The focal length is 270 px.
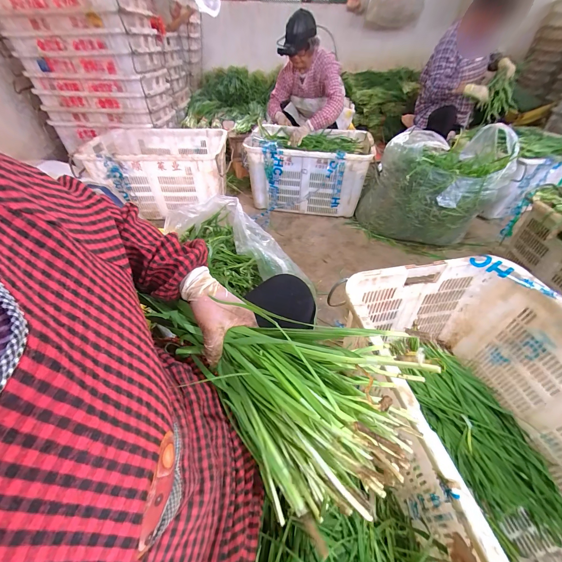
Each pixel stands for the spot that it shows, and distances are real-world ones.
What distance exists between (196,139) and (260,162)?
451mm

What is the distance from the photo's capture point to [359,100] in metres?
2.256

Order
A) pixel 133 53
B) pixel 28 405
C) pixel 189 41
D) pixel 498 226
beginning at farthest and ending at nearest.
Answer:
pixel 189 41
pixel 498 226
pixel 133 53
pixel 28 405

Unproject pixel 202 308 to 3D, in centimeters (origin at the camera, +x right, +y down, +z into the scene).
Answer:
(-10.2, 3.5, 34.5)

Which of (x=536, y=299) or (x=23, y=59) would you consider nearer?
(x=536, y=299)

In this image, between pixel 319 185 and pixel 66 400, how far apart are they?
1431mm

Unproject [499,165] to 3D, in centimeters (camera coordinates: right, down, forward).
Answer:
(82.8, -43.8, 100.8)

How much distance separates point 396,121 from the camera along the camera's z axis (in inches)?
88.87

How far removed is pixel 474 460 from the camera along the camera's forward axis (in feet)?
2.121

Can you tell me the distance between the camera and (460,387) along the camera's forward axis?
2.468 feet

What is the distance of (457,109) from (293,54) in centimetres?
124.5

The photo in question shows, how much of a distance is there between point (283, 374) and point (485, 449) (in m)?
0.697

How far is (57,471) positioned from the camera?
5.36 inches

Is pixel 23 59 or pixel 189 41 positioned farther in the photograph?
pixel 189 41

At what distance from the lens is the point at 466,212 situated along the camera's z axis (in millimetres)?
1112

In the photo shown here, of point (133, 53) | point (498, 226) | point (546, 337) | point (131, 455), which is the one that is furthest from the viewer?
point (498, 226)

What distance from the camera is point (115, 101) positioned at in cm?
145.9

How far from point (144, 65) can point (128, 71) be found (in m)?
0.096

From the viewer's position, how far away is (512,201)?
4.766 ft

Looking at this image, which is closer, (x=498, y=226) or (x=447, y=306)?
(x=447, y=306)

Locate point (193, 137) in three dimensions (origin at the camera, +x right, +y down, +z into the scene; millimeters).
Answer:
(-498, -816, 1506)

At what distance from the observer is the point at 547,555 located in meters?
0.551

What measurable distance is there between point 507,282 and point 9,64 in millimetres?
2316
